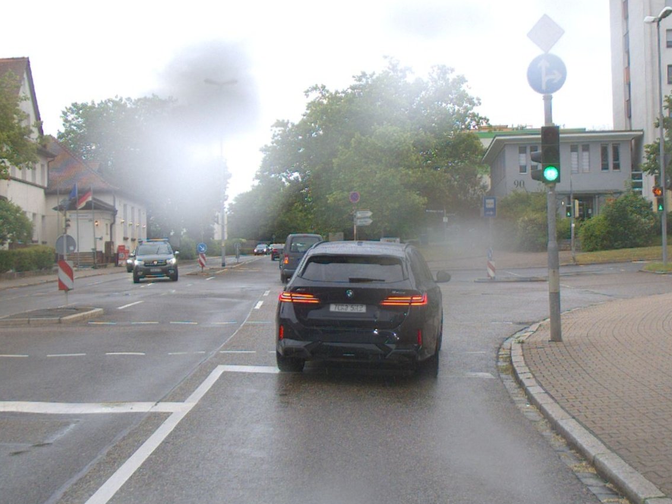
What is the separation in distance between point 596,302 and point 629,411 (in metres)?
14.6

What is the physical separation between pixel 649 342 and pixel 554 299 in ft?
38.8

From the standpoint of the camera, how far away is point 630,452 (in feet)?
21.6

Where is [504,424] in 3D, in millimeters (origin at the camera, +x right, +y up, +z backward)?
(1427, -1398, -8152)

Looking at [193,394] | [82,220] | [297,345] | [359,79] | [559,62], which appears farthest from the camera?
[359,79]

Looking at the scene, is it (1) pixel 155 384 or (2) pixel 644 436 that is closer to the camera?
(2) pixel 644 436

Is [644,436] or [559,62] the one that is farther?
[559,62]

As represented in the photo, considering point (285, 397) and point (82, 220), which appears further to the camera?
point (82, 220)

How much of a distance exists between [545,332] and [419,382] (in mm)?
6705

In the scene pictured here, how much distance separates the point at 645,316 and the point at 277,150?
60.5 meters

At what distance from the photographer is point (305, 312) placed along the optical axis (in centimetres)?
1018

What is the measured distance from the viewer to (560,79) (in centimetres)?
1436

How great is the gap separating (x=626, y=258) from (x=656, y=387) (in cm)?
4211

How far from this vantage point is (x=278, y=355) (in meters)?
10.1

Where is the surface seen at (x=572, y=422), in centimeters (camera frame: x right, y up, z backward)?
(195, -135, -792)

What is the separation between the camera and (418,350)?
32.8 feet

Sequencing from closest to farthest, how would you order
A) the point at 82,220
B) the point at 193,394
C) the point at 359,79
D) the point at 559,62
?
the point at 193,394, the point at 559,62, the point at 82,220, the point at 359,79

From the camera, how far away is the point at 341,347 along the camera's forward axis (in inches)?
394

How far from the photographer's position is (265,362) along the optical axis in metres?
10.2

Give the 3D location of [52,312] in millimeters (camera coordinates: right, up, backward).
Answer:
(-5555, -1131, -18900)

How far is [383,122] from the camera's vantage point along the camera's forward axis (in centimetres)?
7388

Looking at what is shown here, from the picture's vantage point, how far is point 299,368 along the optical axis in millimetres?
10145

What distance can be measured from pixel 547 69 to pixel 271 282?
6.46 meters
